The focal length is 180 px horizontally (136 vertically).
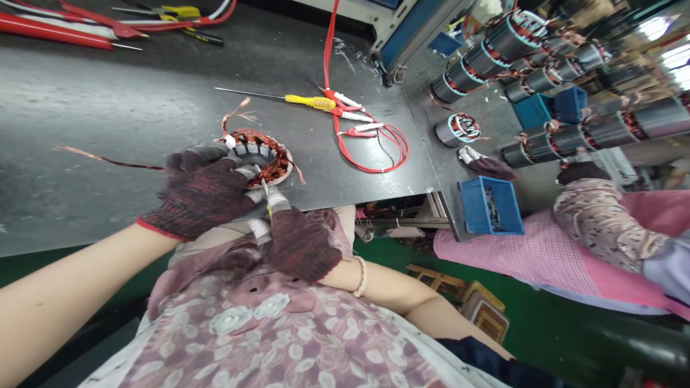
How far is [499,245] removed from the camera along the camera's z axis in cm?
57.8

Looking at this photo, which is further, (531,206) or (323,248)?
(531,206)

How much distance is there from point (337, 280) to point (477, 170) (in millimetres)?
568

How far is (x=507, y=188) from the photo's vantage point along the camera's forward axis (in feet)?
1.729

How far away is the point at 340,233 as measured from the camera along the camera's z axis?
1.749 ft

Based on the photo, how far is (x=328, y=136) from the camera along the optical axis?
39.6 cm

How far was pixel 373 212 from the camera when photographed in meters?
0.906

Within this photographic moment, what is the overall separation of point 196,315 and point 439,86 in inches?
33.69

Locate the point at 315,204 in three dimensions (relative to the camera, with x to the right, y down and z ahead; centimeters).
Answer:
(-5.7, 2.7, 35.9)

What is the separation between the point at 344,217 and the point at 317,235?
0.363m

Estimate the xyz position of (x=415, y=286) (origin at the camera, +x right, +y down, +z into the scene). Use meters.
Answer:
(0.109, 0.187, 0.292)

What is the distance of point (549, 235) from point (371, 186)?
0.531m

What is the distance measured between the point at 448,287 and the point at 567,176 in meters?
1.012

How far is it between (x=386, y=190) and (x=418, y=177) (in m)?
0.109

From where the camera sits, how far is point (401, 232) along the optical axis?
73.1 cm

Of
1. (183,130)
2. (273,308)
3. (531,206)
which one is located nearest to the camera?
(273,308)

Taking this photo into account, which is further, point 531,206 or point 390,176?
point 531,206

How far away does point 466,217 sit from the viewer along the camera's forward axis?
1.634ft

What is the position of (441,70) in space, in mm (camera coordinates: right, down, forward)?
(358, -609, 636)

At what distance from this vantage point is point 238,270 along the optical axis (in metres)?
0.291

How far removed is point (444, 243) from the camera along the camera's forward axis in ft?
2.520

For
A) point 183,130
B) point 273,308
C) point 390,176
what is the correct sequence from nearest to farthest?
point 273,308 < point 183,130 < point 390,176
